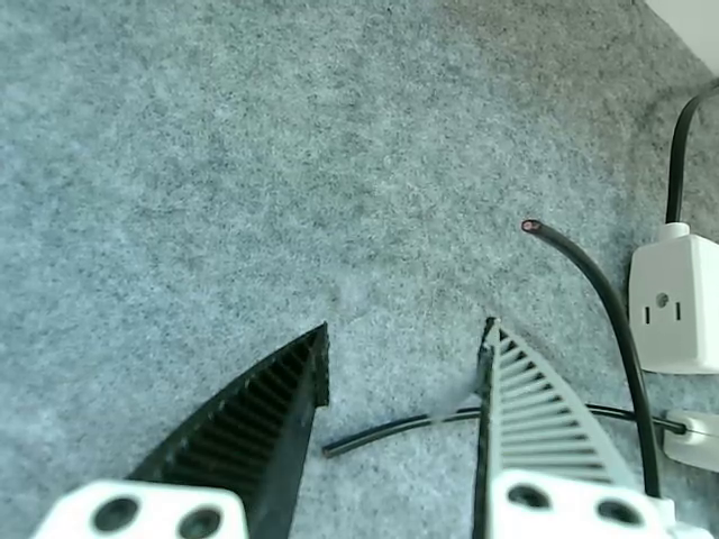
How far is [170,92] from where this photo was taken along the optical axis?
0.150m

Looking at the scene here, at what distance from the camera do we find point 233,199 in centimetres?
15.0

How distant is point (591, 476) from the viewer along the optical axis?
86 mm

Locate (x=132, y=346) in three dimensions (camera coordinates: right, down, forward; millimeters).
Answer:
(-59, 20, 132)

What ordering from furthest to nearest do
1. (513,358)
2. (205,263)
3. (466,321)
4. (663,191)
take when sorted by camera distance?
(663,191) → (466,321) → (205,263) → (513,358)

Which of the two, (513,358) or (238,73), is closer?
(513,358)

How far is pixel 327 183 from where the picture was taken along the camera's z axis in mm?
163

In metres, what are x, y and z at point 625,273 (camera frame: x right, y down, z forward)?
(0.107, 0.001, 0.205)

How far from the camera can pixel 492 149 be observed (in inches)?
7.52

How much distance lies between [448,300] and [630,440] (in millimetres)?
89

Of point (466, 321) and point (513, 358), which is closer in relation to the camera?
point (513, 358)

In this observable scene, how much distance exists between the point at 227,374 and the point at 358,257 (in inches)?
2.10

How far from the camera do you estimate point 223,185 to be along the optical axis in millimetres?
150

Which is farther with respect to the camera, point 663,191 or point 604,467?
point 663,191

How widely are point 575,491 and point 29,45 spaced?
166 millimetres

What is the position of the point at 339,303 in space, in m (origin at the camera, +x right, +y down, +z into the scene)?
(-0.006, 0.010, 0.156)

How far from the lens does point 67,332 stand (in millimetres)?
127

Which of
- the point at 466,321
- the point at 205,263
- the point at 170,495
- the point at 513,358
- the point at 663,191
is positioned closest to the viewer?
the point at 170,495

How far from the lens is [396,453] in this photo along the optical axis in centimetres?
15.2

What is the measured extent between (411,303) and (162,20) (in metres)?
0.116

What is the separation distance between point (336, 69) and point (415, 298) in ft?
0.269

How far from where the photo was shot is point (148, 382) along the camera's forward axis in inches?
5.19
